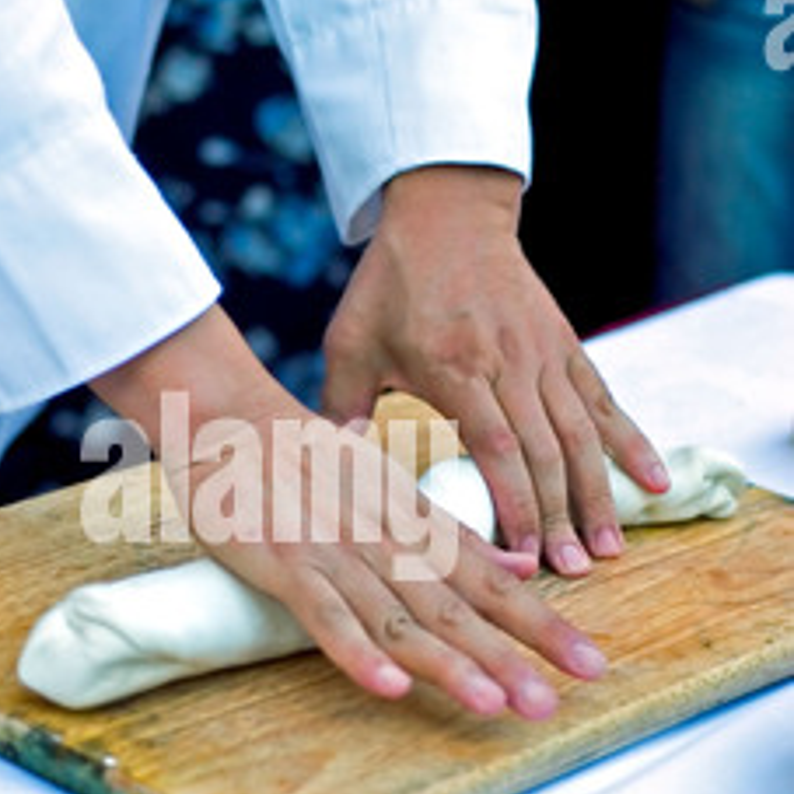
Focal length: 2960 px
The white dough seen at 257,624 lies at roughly 134.2 cm from the camera.
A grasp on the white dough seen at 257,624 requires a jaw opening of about 5.1 cm.
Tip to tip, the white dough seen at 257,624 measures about 33.2 cm.
